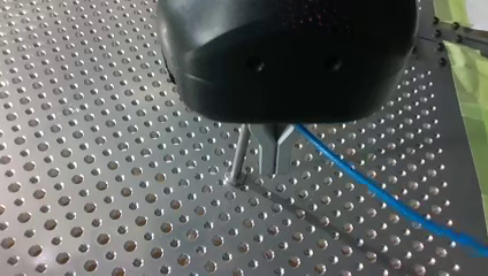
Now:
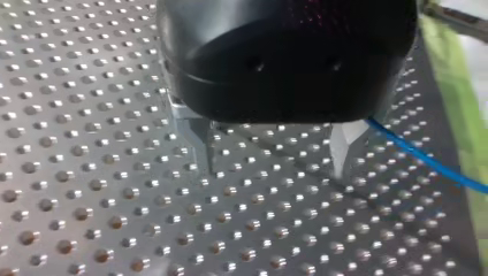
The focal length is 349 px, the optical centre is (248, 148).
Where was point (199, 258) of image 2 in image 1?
out of view
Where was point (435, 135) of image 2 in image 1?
[456, 179]
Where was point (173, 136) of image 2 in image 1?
[195, 195]
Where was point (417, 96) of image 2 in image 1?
[440, 136]
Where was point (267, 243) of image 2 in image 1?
out of view
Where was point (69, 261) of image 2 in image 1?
out of view
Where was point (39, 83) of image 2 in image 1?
[85, 152]
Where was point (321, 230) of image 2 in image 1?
out of view
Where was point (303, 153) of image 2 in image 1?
[315, 207]
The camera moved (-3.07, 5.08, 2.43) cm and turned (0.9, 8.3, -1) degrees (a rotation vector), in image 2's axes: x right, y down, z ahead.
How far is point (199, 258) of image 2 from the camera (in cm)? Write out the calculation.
In image 1: out of view, so can't triangulate
Depth by eye ≈ 20.6 cm
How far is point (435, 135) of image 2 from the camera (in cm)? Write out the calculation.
In image 1: (456, 179)
Lens distortion: small
Without the rotation = (456, 179) rotated by (-0.9, -8.3, 1) degrees = (392, 185)
Parallax in y = 185 − 135 = 50 px
Pixels from centre = 185 − 148 = 37 px
Depth = (focal length × move down − pixels from centre × move ahead) ÷ parallax = (349 × 5.08 − 37 × 2.43) ÷ 50 = (1772.92 − 89.91) ÷ 50 = 1683.01 ÷ 50 = 33.7 cm
